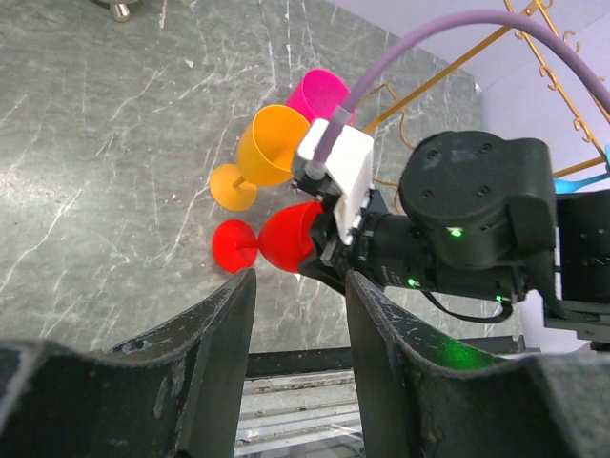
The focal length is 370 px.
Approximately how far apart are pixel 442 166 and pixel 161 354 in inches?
6.71

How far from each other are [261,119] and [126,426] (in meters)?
0.41

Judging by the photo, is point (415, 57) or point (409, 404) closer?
point (409, 404)

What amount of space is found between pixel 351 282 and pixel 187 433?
0.08 meters

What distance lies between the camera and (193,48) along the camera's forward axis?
0.58 metres

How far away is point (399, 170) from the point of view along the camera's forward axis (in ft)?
2.51

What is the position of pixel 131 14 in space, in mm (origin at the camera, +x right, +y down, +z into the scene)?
(-253, -318, 541)

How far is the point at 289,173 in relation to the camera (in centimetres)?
42.0

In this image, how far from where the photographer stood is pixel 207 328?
85mm

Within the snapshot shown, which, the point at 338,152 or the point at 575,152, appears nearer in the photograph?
the point at 338,152

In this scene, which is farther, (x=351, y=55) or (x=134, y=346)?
(x=351, y=55)

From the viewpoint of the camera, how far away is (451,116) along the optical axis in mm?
925

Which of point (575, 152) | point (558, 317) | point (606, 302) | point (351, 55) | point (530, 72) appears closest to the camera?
point (606, 302)

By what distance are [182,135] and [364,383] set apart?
19.88 inches

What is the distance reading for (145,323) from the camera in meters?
0.45

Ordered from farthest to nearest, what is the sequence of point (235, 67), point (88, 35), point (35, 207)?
1. point (235, 67)
2. point (88, 35)
3. point (35, 207)

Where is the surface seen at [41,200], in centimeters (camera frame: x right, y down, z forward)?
(-30.2, -3.5, 42.4)

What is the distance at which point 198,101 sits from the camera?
56.4cm

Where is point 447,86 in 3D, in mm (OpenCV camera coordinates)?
(369, -372, 952)

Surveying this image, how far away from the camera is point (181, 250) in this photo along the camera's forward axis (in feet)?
1.62

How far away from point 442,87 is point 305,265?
2.561ft

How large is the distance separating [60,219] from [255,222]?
0.25 metres

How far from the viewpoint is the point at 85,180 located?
45.4 cm
